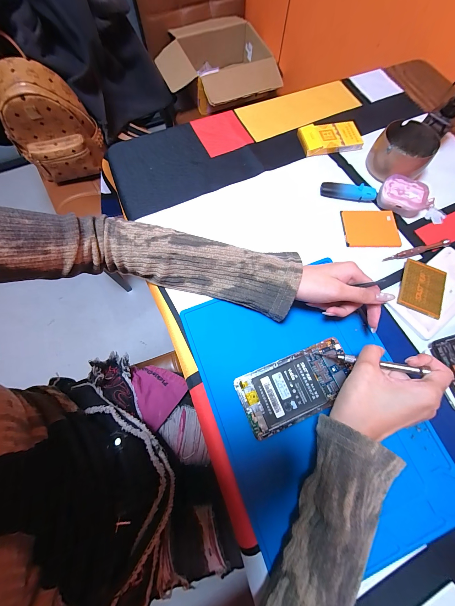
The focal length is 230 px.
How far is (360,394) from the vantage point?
215mm

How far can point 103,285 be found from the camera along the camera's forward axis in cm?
112.2

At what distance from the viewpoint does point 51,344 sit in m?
1.063

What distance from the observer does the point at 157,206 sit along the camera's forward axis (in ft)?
1.178

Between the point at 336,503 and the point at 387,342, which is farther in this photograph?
the point at 387,342

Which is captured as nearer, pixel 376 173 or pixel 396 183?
pixel 396 183

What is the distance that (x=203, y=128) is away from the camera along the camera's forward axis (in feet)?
1.366

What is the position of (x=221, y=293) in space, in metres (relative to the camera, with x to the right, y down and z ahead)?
(-0.008, -0.012, 0.299)

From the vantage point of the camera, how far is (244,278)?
0.922 feet

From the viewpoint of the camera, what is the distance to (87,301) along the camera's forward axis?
1.114 m

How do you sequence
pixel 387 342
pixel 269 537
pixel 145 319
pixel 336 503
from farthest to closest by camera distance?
1. pixel 145 319
2. pixel 387 342
3. pixel 269 537
4. pixel 336 503

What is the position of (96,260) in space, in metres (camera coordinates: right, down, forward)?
(-0.160, -0.052, 0.279)

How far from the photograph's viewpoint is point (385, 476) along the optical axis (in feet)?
0.723

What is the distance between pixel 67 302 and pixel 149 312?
406mm

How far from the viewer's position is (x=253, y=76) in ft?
2.566

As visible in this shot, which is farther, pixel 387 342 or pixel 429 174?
pixel 429 174

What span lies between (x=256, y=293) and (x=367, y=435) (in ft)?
0.572

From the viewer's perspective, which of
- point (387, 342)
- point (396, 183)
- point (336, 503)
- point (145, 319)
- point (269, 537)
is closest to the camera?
point (336, 503)

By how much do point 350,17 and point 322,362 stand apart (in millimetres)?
1450

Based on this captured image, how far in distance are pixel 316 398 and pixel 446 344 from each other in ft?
0.589

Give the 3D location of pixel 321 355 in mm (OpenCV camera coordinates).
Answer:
(115, 64, 282)

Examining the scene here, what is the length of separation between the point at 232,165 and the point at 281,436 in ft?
1.352

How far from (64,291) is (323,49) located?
1.602 m
